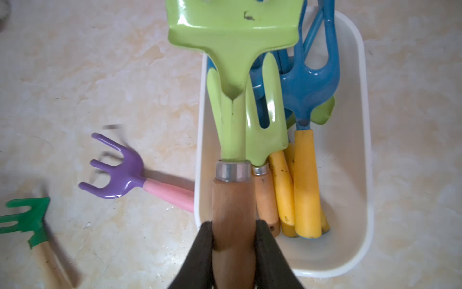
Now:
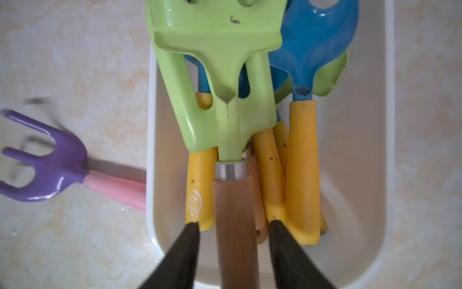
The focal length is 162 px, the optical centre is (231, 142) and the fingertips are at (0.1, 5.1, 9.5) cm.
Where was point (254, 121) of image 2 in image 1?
[270, 144]
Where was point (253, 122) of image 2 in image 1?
[270, 143]
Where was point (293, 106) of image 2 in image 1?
[296, 133]
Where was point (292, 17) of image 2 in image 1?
[295, 74]
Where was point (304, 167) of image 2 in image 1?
[307, 178]
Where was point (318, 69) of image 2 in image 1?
[313, 108]
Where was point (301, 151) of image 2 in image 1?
[304, 166]
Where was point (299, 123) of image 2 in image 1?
[301, 145]
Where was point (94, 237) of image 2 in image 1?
[145, 230]
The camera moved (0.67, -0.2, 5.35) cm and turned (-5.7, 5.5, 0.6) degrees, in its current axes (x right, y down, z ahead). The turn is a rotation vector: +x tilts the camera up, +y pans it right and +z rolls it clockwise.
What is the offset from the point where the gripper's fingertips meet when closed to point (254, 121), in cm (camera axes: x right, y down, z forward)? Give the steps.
In image 1: (270, 144)
Lens distortion: small
Without the rotation = (270, 144) rotated by (5.7, -5.5, -0.6) degrees = (254, 128)
Parallax in y = 128 − 121 = 7 px, too small to triangulate
Depth by eye ≈ 11.4 cm
Right of the camera = (x − centre x) × depth ÷ focal length = (254 − 231) × 11.4 ÷ 162 = 1.6 cm
Down from the camera = (y − centre y) × depth ÷ focal length = (121 − 142) × 11.4 ÷ 162 = -1.5 cm
From the fingertips = (right, down, depth) − fingertips = (1.6, -1.5, 11.4) − (0.1, 5.1, 9.5) = (1.5, -6.6, 1.9) cm
If I closed now, would that point be between the fingertips? no
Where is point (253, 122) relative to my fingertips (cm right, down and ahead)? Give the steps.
In image 1: (270, 143)
Lens distortion: small
Without the rotation = (270, 143) rotated by (5.7, -5.5, -0.6) degrees = (254, 127)
Parallax in y = 127 − 122 = 5 px, too small to triangulate
Depth by eye ≈ 11.5 cm
Right of the camera = (x − centre x) × depth ÷ focal length = (253 − 231) × 11.5 ÷ 162 = 1.6 cm
Down from the camera = (y − centre y) × depth ÷ focal length = (122 − 142) × 11.5 ÷ 162 = -1.4 cm
From the fingertips = (right, down, depth) − fingertips = (1.6, -1.4, 11.5) − (0.1, 5.1, 9.5) = (1.5, -6.5, 2.0) cm
If I closed now, would that point be between the fingertips? no
